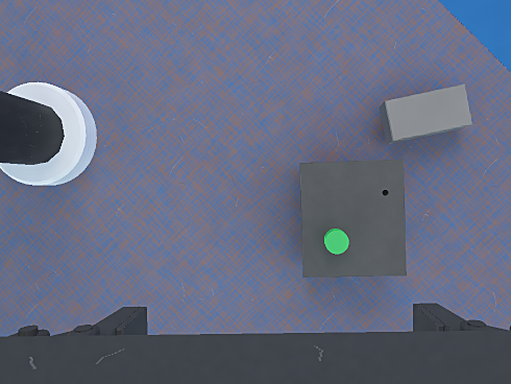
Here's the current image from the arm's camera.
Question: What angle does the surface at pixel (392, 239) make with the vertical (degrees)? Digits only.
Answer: 90

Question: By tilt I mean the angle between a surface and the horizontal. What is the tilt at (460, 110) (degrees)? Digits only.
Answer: 0

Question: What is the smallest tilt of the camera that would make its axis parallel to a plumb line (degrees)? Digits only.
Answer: 8

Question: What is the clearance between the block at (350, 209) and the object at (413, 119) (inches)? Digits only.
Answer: 0.7

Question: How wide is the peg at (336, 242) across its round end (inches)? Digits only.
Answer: 0.7

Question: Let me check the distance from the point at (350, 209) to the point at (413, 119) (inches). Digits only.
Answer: 3.7

